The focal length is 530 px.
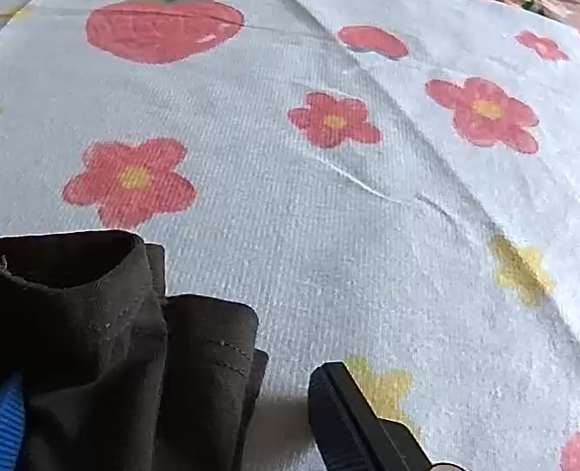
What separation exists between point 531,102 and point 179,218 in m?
0.177

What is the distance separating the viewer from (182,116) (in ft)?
0.677

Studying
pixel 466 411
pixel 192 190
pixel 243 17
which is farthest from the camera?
pixel 243 17

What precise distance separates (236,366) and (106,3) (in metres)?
0.227

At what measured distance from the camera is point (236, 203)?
17.9cm

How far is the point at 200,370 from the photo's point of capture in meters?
0.125

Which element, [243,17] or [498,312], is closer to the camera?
[498,312]

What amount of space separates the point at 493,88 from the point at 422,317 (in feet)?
0.470

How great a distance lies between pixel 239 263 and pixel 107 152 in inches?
2.61

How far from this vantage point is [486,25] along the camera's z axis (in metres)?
0.300

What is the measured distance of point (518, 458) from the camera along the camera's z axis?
0.430 ft

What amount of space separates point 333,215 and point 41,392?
4.09 inches

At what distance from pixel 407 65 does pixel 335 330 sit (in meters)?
0.150

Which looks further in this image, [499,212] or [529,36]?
[529,36]

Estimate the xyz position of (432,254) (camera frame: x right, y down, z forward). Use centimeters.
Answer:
(4.4, 0.6, 17.3)

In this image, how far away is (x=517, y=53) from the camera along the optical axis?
283 millimetres

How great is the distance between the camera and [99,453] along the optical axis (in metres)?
0.105

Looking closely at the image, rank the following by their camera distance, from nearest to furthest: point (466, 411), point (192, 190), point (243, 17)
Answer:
point (466, 411), point (192, 190), point (243, 17)

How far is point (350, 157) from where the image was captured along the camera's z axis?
200 mm

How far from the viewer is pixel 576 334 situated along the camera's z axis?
0.525ft

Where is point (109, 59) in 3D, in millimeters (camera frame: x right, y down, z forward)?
(-76, -78, 232)

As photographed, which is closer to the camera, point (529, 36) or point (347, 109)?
point (347, 109)

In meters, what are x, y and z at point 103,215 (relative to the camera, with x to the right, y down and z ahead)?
(-0.057, -0.006, 0.169)
